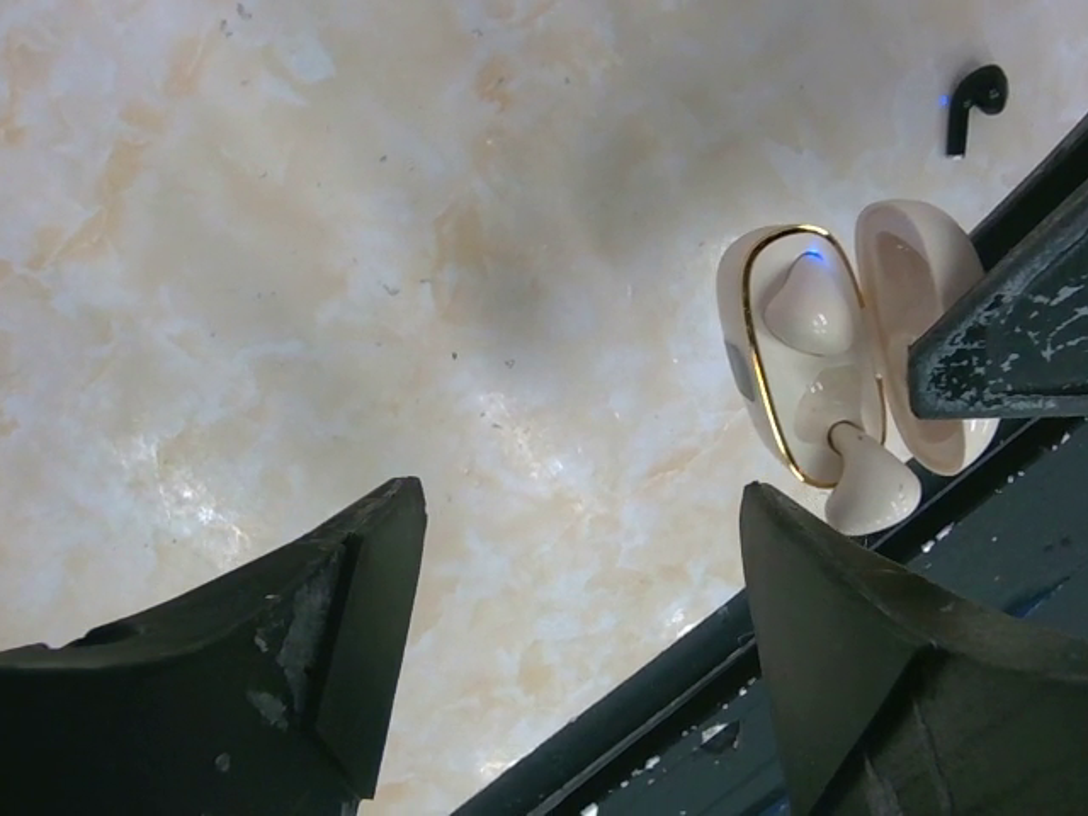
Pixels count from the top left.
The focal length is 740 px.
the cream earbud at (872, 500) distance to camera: 13.6 cm.
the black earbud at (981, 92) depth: 25.8 cm.
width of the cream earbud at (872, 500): 1.4 cm.
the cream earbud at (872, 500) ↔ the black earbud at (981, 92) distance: 19.8 cm.
